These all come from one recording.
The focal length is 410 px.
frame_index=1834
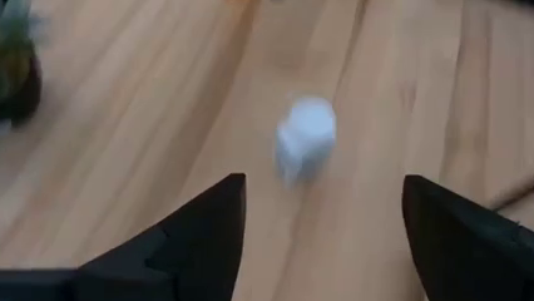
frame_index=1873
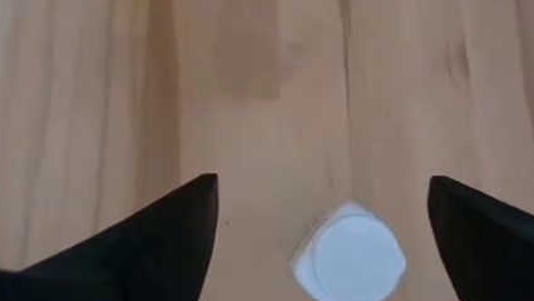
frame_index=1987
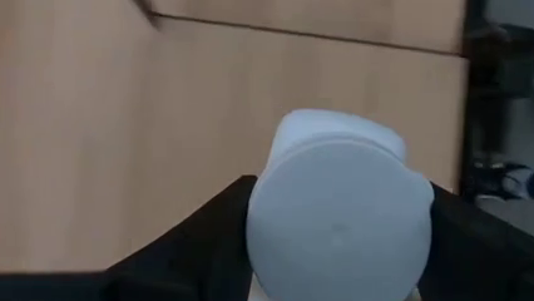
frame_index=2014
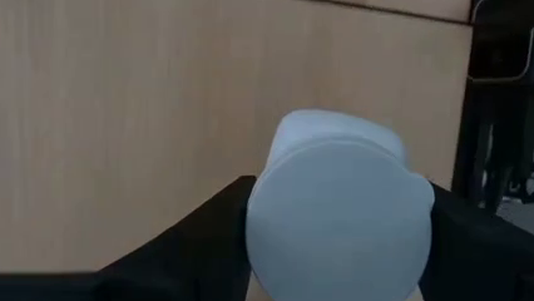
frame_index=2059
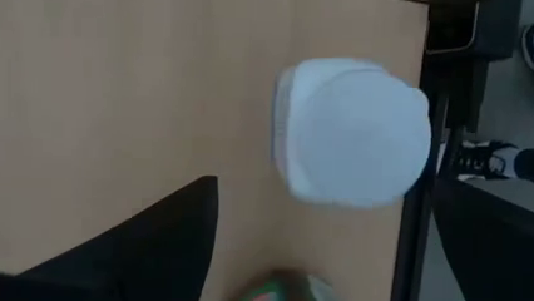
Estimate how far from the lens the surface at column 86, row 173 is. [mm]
191mm
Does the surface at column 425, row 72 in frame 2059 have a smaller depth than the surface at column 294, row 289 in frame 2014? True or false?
false
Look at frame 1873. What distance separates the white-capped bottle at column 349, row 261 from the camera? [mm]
173mm
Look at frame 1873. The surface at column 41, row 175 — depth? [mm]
266mm
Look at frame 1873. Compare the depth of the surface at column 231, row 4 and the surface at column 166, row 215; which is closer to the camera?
the surface at column 166, row 215
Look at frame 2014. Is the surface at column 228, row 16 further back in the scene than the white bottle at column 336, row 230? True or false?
true
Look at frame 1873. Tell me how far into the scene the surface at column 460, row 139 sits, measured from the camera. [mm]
273mm
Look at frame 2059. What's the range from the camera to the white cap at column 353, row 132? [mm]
113mm
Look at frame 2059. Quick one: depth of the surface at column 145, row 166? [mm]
193mm
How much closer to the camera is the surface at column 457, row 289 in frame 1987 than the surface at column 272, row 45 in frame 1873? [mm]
211mm
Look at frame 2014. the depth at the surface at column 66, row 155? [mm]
165mm
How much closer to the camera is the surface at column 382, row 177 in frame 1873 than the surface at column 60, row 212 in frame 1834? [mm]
103mm
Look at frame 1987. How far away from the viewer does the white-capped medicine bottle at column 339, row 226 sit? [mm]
86mm
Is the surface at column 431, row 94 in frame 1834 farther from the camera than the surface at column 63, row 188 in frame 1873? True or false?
true
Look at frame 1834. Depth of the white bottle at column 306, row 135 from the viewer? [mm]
335mm
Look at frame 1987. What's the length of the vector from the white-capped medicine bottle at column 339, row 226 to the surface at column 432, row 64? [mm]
206mm
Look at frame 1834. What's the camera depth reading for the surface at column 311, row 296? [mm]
358mm
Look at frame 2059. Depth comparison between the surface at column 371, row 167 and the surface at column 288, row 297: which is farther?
the surface at column 288, row 297
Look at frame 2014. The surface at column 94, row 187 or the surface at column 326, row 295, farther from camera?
the surface at column 94, row 187
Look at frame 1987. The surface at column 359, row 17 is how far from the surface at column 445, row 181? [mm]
132mm
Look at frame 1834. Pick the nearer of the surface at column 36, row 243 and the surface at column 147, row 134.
the surface at column 36, row 243
